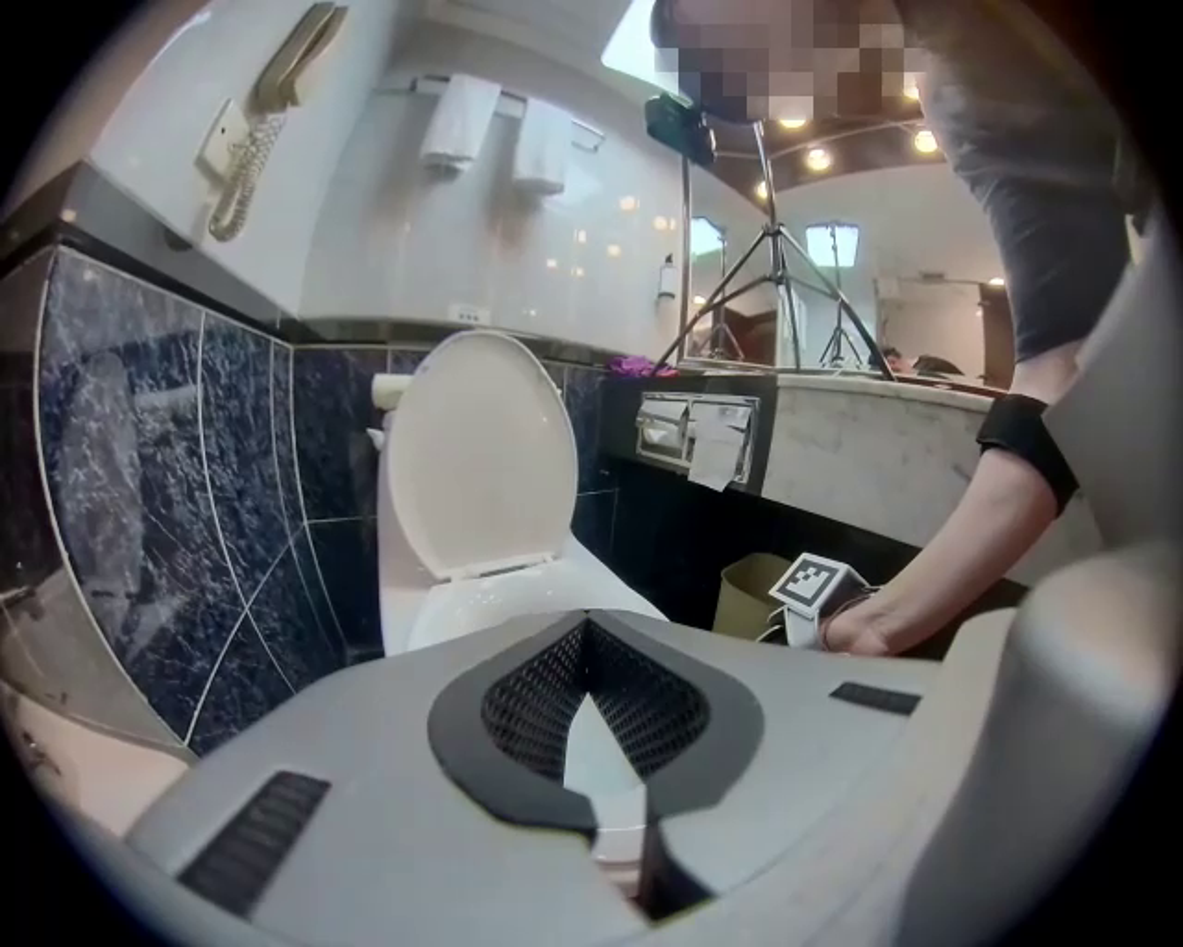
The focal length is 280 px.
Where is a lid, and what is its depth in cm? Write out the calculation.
Location: (483, 468)
Endpoints: (389, 471), (570, 432)
Span in the image = sqrt((570 - 389)^2 + (471 - 432)^2) = 185 px
Real span ≈ 34.4 cm
Distance from the camera = focal length * real span / span in the image = 280 * 34.4 / 185 = 52.1 cm
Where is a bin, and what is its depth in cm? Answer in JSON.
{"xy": [745, 603], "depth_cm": 58.9}
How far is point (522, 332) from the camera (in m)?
0.69
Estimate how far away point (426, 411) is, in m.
0.43
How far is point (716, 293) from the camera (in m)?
0.59
